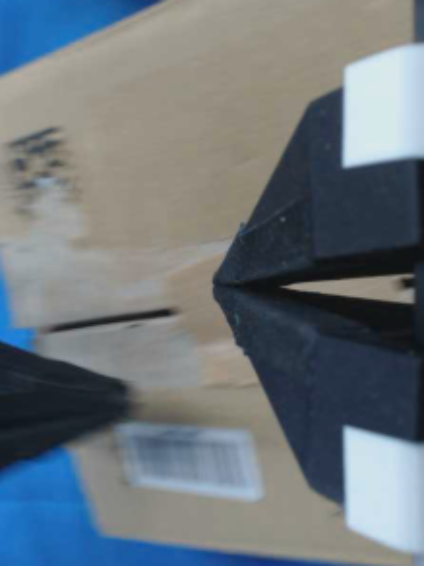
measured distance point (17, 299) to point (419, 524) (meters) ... 0.245
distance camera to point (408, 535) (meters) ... 0.060
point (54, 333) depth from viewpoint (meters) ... 0.268
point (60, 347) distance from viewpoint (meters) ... 0.267
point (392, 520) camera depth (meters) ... 0.061
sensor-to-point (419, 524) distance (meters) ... 0.060
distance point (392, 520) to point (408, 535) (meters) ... 0.002
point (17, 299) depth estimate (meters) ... 0.278
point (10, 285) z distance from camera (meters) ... 0.281
